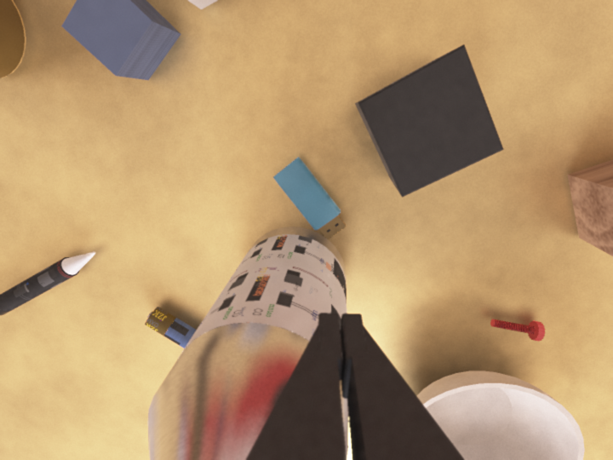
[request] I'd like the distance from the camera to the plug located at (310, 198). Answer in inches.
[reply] That's 8.3 in.
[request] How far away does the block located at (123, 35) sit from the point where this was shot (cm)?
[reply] The block located at (123, 35) sits about 17.1 cm away.
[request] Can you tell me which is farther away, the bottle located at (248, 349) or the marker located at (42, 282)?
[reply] the marker
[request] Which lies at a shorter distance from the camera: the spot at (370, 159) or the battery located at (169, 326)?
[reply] The spot at (370, 159) is in front.
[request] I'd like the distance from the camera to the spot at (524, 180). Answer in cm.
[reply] About 20.5 cm from the camera.
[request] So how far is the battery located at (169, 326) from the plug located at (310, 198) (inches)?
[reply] Estimated: 5.1 in.
